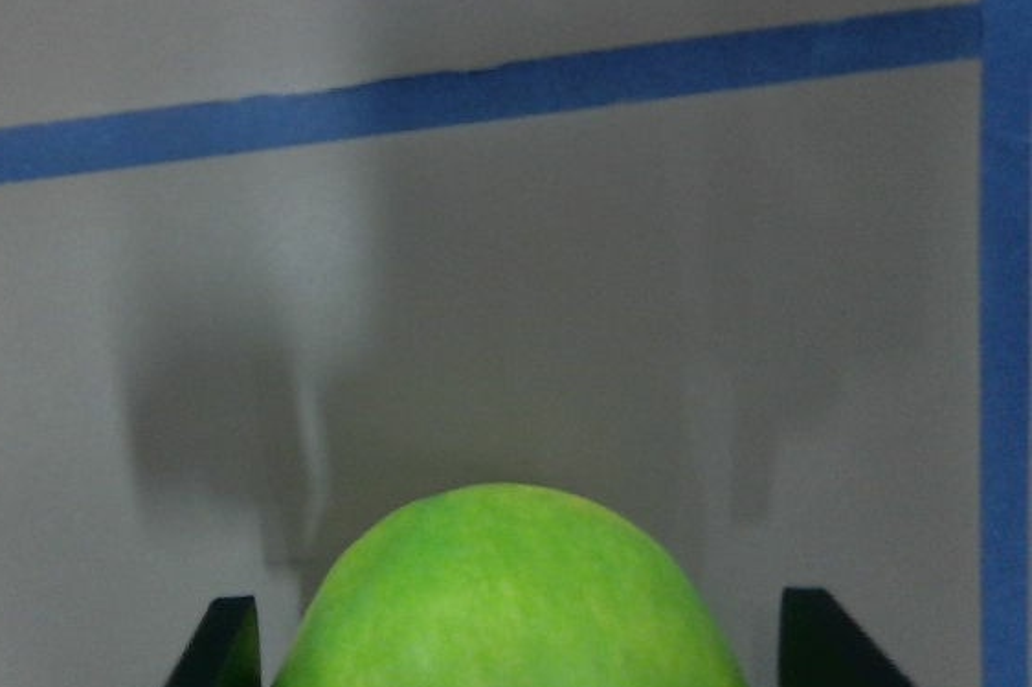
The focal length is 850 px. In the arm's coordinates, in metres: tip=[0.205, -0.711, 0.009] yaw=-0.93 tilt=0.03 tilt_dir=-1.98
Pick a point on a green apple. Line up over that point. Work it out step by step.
Green apple: at (500, 614)
Going straight down, the gripper lands at: (515, 611)
Gap right in the image ~ -0.005 m
Gap up in the image ~ 0.012 m
Image right, in the arm's axes = (cos(yaw), sin(yaw)) = (cos(-0.93), sin(-0.93)) = (0.598, -0.802)
Image up, in the arm's axes = (-sin(yaw), cos(yaw)) = (0.802, 0.598)
Move = gap right * image right + gap up * image up = -0.005 * (0.598, -0.802) + 0.012 * (0.802, 0.598) = (0.007, 0.011) m
New position = tip + move = (0.205, -0.711) + (0.007, 0.011) = (0.212, -0.700) m
Length of the move = sqrt(0.007**2 + 0.011**2) = 0.013 m
Already lined up (within 0.02 m)? 0.013 < 0.02, so yes
